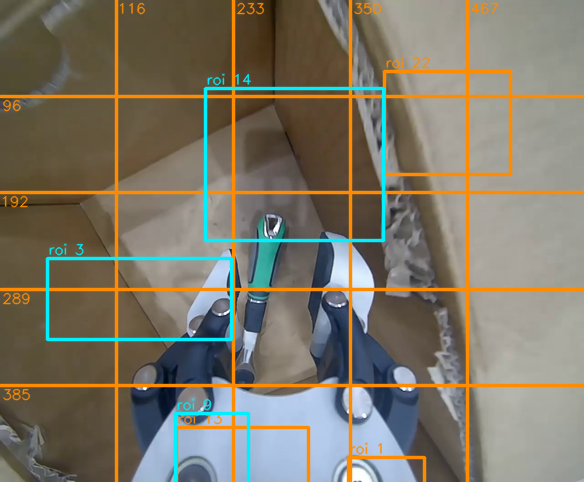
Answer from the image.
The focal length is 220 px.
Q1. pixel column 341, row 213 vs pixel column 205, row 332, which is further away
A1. Pixel column 341, row 213

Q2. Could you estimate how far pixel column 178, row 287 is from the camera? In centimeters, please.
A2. Roughly 23.7cm

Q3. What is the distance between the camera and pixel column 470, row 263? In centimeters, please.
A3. Roughly 7.0cm

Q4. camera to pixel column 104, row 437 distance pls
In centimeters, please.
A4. Roughly 15.5cm

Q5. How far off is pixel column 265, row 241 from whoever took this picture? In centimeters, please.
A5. Roughly 20.6cm

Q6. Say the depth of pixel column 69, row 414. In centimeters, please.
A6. Roughly 14.0cm

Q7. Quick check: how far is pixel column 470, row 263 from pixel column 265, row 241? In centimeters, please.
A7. Roughly 15.7cm

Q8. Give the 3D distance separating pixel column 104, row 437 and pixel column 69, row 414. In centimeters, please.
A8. Roughly 3.4cm

